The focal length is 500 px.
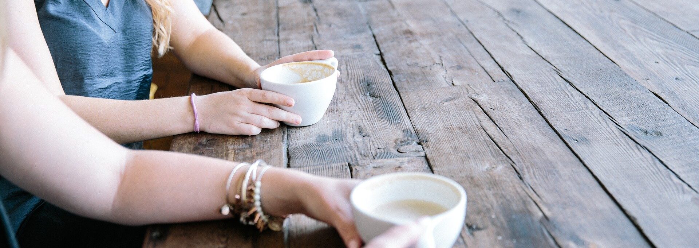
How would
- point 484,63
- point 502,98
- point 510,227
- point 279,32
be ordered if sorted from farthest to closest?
point 279,32 → point 484,63 → point 502,98 → point 510,227

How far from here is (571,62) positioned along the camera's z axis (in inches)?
39.9

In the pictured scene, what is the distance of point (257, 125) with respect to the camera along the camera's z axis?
0.81m

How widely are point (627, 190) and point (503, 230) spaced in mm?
177

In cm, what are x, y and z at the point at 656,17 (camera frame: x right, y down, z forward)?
(76, -26, 124)

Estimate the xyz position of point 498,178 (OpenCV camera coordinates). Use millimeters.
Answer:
(192, 70, 652)

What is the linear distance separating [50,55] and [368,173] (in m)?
0.57

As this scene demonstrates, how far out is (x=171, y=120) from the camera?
2.69ft

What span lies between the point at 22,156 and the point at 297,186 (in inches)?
11.8

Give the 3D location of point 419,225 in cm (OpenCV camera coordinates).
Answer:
(6, 9, 46)

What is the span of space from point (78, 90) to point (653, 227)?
964 millimetres

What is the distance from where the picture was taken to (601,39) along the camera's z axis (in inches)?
44.5

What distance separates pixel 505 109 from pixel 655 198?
0.29 m

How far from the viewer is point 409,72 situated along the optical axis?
1029 millimetres

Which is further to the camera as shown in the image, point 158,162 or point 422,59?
point 422,59

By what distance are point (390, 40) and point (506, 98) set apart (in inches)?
16.4

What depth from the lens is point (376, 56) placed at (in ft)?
3.72

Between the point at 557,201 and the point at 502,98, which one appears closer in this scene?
the point at 557,201

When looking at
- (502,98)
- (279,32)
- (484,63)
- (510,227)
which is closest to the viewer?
(510,227)

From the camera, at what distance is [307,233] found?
580 millimetres

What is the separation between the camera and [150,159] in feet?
2.02

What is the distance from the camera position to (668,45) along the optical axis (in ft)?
3.54

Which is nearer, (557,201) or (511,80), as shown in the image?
(557,201)
